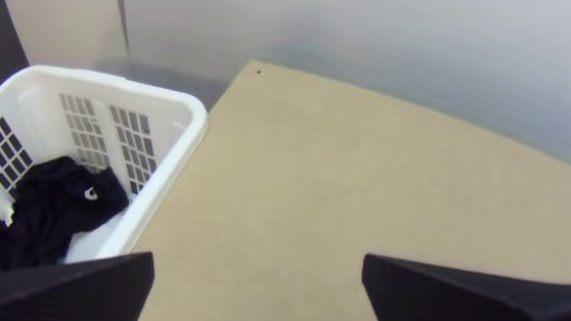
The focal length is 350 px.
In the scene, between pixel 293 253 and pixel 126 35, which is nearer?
pixel 293 253

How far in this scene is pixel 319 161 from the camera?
394 millimetres

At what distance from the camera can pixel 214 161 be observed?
38.5 centimetres

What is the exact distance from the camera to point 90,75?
1.529 ft

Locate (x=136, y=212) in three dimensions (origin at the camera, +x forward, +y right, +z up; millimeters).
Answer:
(318, -144, -50)

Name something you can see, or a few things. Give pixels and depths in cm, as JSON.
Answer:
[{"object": "basket", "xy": [88, 78], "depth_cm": 46.3}]

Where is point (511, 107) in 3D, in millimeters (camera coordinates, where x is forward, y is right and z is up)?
(538, 408, 97)

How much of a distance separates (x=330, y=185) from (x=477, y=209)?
177 millimetres

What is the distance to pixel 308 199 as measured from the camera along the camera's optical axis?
35.7 cm

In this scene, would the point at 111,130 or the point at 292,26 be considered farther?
the point at 292,26

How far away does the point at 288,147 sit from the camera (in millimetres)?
403

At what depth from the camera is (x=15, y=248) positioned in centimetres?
46.4

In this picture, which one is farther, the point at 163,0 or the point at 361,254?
the point at 163,0

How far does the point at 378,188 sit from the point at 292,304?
159 mm

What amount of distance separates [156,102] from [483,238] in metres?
0.43

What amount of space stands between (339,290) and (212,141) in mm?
221

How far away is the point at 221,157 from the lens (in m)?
0.39

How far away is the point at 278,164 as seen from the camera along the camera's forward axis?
0.39m
